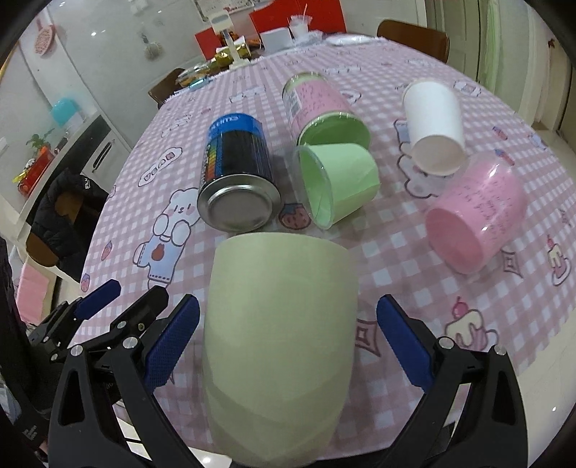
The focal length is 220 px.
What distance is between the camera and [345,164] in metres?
0.137

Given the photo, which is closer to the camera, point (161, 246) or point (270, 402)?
point (270, 402)

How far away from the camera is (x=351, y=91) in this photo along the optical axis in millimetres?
295

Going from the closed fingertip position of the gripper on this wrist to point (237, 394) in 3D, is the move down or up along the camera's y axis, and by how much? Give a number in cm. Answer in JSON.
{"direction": "down", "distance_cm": 2.6}

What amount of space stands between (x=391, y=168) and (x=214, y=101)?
0.418m

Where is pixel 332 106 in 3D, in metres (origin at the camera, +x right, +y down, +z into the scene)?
(0.036, -0.103, 0.156)

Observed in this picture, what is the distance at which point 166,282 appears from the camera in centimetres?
18.9

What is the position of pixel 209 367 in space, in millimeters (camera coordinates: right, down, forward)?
(-34, 59, 81)

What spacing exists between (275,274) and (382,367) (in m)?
0.098

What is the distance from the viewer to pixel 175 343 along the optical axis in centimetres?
8.2

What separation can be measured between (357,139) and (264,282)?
5.55 inches

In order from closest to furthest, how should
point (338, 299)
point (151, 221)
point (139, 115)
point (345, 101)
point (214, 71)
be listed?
1. point (338, 299)
2. point (345, 101)
3. point (151, 221)
4. point (214, 71)
5. point (139, 115)

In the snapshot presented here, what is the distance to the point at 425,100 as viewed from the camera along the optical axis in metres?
0.151

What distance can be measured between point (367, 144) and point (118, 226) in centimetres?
34.6

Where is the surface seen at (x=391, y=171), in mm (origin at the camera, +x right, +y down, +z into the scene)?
(100, -60, 190)

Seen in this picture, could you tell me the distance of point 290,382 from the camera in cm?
7.0

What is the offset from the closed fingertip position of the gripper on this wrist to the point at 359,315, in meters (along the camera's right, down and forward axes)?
(0.047, 0.018, 0.005)

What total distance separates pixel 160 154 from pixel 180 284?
0.939 feet

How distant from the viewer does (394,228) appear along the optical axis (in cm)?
16.0

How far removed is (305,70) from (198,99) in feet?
0.937

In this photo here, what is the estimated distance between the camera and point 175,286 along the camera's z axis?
0.184 metres

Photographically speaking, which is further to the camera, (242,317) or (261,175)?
(261,175)

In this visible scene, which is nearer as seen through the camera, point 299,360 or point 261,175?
point 299,360

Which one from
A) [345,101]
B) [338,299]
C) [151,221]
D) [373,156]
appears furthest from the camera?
[151,221]

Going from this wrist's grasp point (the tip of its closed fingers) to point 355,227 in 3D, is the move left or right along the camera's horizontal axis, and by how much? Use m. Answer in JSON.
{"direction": "right", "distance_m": 0.052}

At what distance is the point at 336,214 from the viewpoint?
14.5 centimetres

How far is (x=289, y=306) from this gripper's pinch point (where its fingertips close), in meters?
0.049
